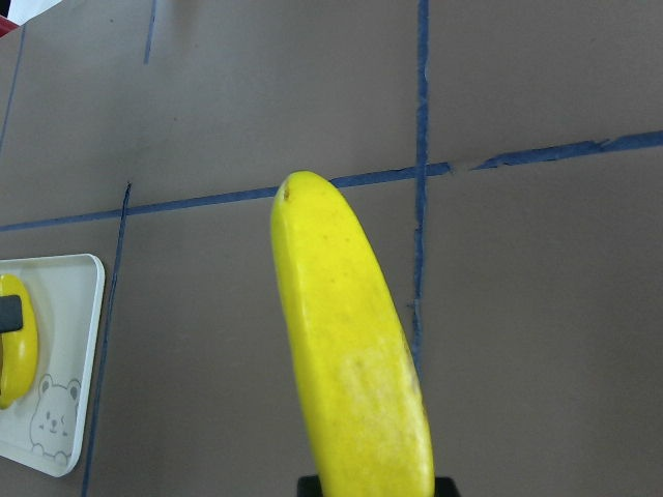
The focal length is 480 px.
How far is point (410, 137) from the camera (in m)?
0.405
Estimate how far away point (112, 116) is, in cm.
66.8
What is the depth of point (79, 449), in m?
0.566
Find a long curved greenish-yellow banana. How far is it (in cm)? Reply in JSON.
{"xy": [357, 382], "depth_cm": 13.0}
